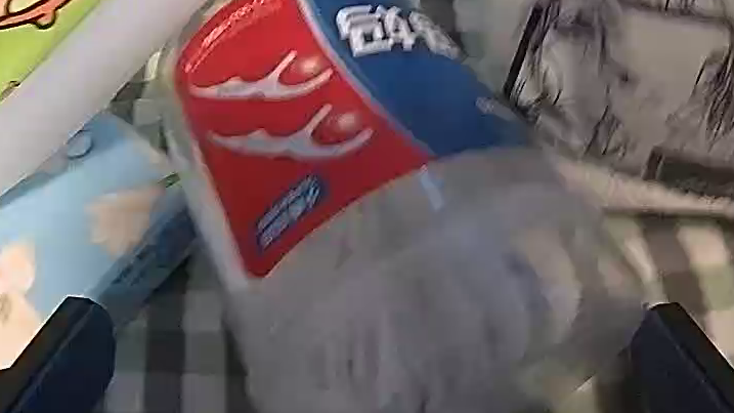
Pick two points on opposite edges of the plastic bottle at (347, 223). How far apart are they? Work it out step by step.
True span ≈ 5.2 cm
Endpoints: (228, 297), (519, 119)
Apparent span = √((519 - 228)² + (297 - 119)²) = 341 px
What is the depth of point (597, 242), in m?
0.087
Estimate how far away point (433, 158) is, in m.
0.085
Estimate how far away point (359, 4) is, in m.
0.106
